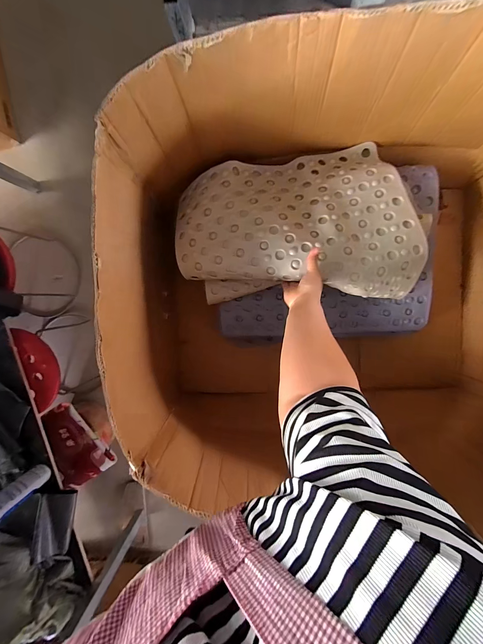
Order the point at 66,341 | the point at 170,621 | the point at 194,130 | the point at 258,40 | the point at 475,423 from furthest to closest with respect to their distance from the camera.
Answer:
the point at 66,341, the point at 475,423, the point at 194,130, the point at 258,40, the point at 170,621

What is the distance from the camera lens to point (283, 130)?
626 millimetres

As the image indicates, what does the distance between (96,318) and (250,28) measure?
0.527 m

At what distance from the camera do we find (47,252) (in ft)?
3.900

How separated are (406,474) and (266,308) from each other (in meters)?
0.551

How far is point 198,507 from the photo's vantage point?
48.9 centimetres

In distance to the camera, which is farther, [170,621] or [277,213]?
[277,213]

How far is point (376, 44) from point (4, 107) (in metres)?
1.367

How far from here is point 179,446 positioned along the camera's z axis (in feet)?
2.023

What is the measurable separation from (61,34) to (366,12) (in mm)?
1708

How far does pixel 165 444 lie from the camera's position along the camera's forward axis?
0.593 meters

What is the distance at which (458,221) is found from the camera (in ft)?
2.636

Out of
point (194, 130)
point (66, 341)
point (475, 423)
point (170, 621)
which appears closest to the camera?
point (170, 621)

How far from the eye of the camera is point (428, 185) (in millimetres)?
649

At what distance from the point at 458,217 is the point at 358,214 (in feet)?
1.459

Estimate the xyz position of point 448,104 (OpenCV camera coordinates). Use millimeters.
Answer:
(434, -455, 546)

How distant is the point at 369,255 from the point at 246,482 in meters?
0.575

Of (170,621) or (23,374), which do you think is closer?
(170,621)

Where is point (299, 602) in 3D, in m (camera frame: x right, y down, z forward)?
(0.036, 0.174, 0.162)

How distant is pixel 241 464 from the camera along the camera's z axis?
2.093 feet

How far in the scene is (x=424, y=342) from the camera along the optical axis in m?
0.946

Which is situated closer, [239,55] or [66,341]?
[239,55]

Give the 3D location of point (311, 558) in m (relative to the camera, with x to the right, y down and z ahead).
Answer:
(0.049, 0.165, 0.183)
